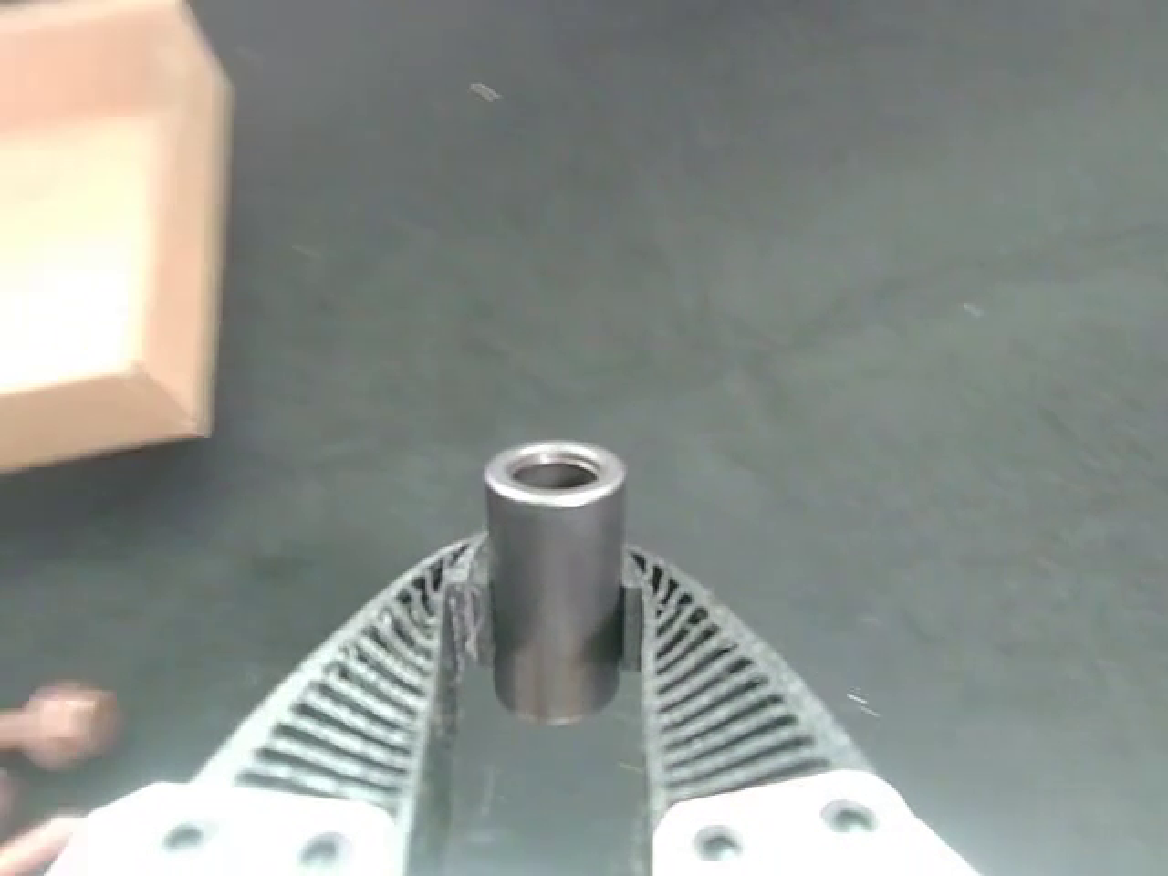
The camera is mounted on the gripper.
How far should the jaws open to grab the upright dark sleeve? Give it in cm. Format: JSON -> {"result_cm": 1.8}
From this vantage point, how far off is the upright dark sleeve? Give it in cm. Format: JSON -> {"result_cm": 11.0}
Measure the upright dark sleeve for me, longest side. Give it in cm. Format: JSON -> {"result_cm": 4.1}
